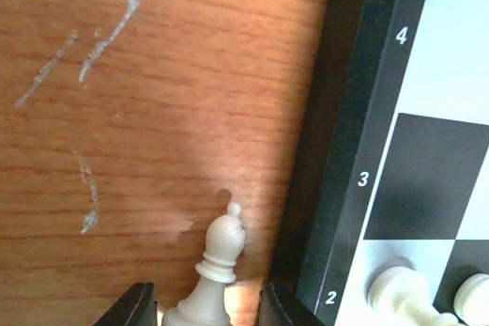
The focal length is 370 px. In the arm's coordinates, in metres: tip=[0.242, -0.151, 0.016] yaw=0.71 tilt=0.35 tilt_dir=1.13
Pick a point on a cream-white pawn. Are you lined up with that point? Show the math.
Cream-white pawn: pixel (481, 299)
Spot straight below the gripper: (208, 307)
Gap right in the image ~ 0.076 m
Gap up in the image ~ -0.003 m
Image right, in the arm's axes = (cos(yaw), sin(yaw)) = (cos(0.71), sin(0.71)) = (0.758, 0.652)
Image up, in the arm's axes = (-sin(yaw), cos(yaw)) = (-0.652, 0.758)
Move = gap right * image right + gap up * image up = 0.076 * (0.758, 0.652) + (-0.003) * (-0.652, 0.758) = (0.060, 0.047) m
Goal = tip + move = (0.242, -0.151) + (0.060, 0.047) = (0.302, -0.104) m
Length of the move = sqrt(0.060**2 + 0.047**2) = 0.076 m
Lined up (within 0.02 m)? 0.076 >= 0.02, so no
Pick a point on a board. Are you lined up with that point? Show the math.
Board: pixel (411, 195)
Spot straight below the gripper: (208, 307)
Gap right in the image ~ 0.050 m
Gap up in the image ~ 0.029 m
Image right, in the arm's axes = (cos(yaw), sin(yaw)) = (cos(0.71), sin(0.71)) = (0.758, 0.652)
Image up, in the arm's axes = (-sin(yaw), cos(yaw)) = (-0.652, 0.758)
Move = gap right * image right + gap up * image up = 0.050 * (0.758, 0.652) + 0.029 * (-0.652, 0.758) = (0.019, 0.055) m
Goal = tip + move = (0.242, -0.151) + (0.019, 0.055) = (0.261, -0.096) m
Length of the move = sqrt(0.019**2 + 0.055**2) = 0.058 m
Lined up (within 0.02 m)? 0.058 >= 0.02, so no
